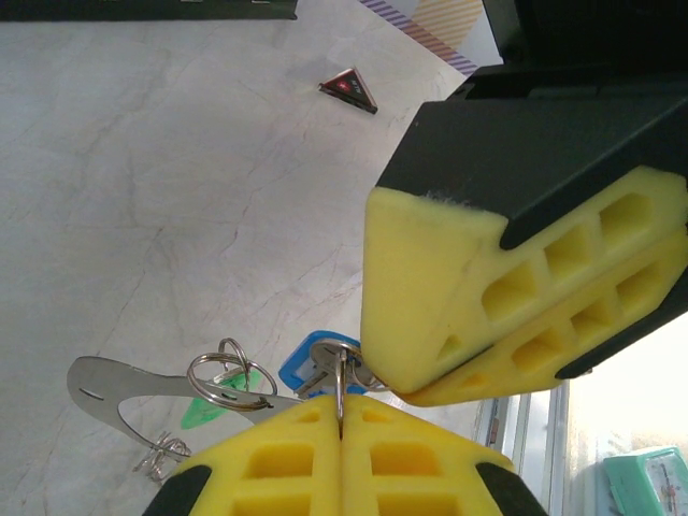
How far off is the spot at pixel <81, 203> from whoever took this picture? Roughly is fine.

It's roughly 29 centimetres from the lens.

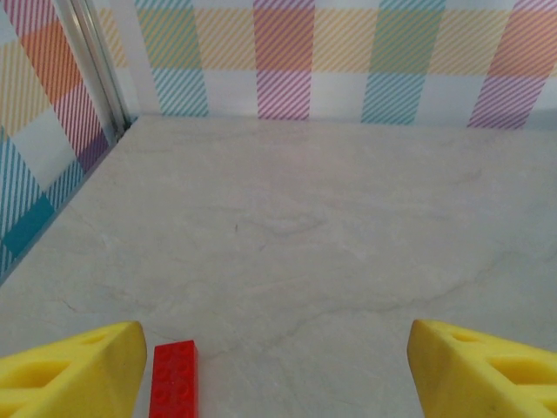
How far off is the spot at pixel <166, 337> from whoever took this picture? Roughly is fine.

It's roughly 30 centimetres from the lens.

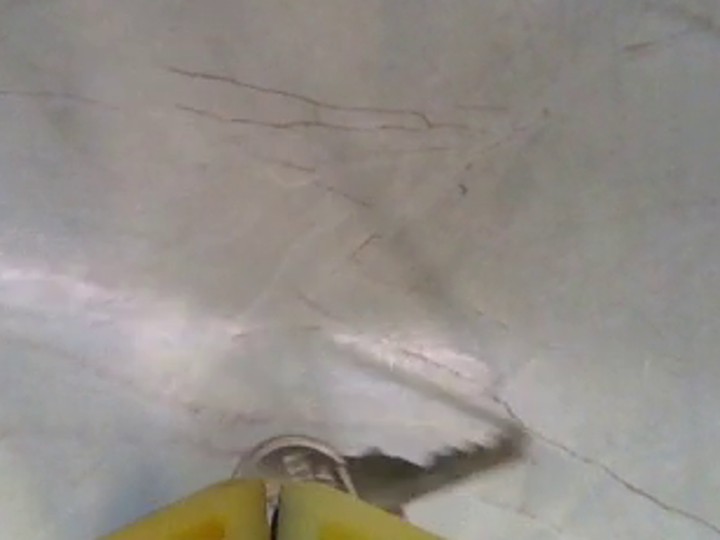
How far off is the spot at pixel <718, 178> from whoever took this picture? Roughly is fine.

It's roughly 11 centimetres from the lens.

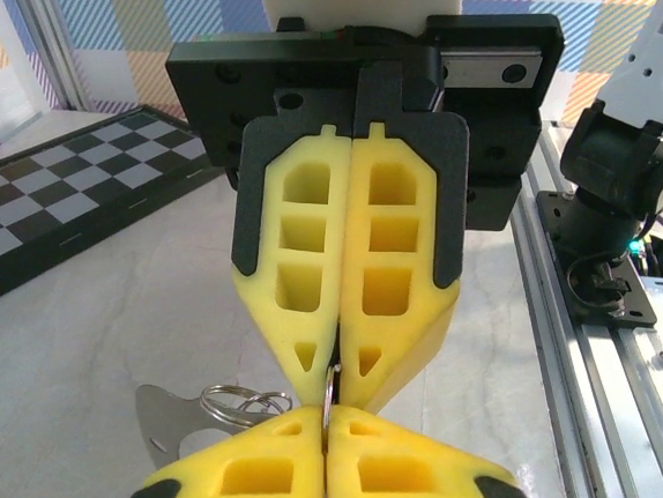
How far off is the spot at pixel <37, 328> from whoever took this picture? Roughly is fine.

It's roughly 39 centimetres from the lens.

